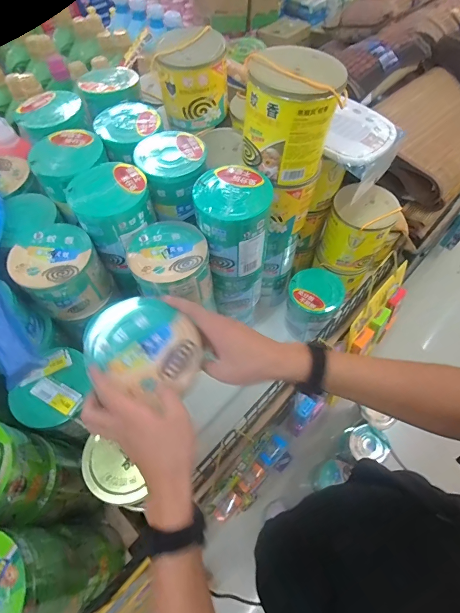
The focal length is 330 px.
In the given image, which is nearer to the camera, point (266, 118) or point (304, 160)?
point (266, 118)

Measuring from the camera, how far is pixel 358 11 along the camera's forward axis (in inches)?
48.19

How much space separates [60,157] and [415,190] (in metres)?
0.907

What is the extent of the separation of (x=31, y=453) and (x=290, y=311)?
610 mm

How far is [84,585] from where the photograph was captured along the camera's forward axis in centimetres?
50.5

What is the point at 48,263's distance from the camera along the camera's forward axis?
55.6 centimetres

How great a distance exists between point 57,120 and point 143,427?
2.145 feet

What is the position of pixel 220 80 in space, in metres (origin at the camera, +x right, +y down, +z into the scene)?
(-0.020, -0.462, 0.679)

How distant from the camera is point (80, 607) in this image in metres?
0.520

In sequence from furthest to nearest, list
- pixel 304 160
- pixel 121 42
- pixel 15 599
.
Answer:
pixel 121 42
pixel 304 160
pixel 15 599

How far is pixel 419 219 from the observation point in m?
1.006

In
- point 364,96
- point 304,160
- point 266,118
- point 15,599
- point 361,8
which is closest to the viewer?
point 15,599

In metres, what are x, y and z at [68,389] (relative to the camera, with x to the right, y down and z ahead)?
(-0.270, 0.138, 0.555)

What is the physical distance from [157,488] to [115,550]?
441mm

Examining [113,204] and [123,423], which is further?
[113,204]

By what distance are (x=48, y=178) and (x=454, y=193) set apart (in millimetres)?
1045

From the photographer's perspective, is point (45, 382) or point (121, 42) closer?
point (45, 382)

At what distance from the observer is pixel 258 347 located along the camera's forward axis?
1.304 ft

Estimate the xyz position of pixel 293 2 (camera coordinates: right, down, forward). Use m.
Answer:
(0.269, -1.297, 1.419)

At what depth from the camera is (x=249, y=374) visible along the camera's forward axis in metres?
0.390

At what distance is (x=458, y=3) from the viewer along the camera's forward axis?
1.226m

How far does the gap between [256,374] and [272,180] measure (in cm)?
35.7

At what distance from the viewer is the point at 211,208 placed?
1.773 feet
